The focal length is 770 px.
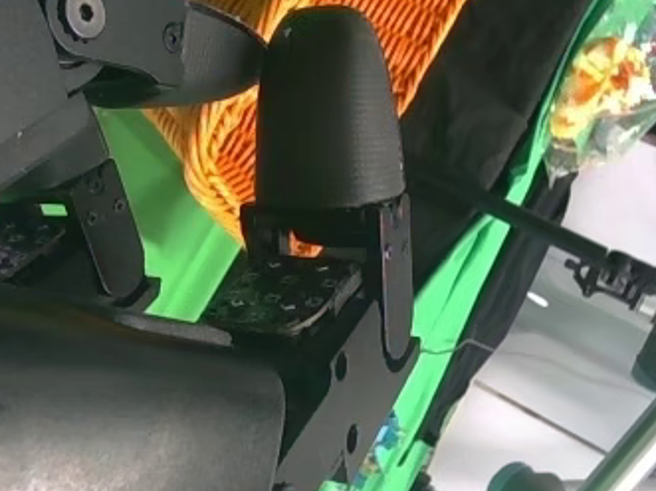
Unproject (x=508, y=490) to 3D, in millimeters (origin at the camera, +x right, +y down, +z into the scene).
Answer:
(349, 474, 1543)

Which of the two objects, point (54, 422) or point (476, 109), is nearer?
point (54, 422)

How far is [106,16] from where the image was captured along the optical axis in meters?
0.12

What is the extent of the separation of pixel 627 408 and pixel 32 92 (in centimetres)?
200.2

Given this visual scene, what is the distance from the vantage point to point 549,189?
1182mm

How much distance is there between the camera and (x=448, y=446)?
6.539ft

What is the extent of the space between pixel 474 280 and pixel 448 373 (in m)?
0.25

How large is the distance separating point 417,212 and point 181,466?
2.874 feet

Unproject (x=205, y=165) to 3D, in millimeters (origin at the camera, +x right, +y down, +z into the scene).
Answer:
(-52, -34, 322)

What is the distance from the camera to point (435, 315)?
966 millimetres

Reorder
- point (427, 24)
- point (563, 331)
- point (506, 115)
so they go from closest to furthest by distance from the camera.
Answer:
point (427, 24), point (506, 115), point (563, 331)

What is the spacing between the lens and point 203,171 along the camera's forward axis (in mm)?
325

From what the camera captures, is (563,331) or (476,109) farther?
(563,331)

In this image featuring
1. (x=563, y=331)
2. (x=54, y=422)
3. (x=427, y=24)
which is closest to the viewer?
(x=54, y=422)

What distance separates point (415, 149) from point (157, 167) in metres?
0.59

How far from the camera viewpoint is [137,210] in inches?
16.81

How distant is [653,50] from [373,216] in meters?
1.00

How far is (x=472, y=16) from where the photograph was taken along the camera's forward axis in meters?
1.00

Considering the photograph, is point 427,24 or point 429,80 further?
point 429,80

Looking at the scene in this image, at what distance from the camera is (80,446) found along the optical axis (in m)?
0.08

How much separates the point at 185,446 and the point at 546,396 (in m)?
1.98

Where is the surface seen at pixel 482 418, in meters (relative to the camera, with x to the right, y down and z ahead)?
(0.387, 0.434, 1.989)

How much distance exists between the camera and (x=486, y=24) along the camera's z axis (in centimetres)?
99.4
